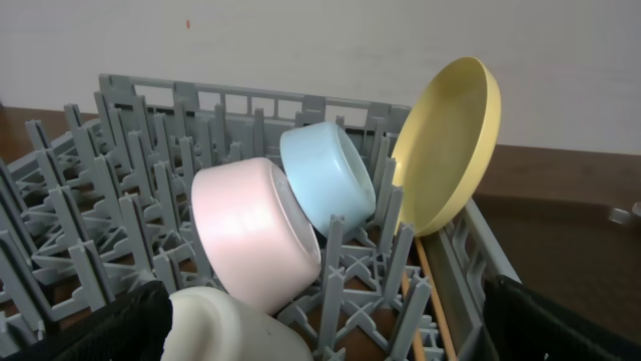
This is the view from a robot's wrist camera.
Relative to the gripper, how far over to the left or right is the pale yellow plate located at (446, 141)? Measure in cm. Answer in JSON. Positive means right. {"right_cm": 12.6}
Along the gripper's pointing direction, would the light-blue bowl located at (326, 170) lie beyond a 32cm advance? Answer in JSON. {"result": false}
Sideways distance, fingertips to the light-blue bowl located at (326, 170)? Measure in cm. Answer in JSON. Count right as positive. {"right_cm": 0.3}
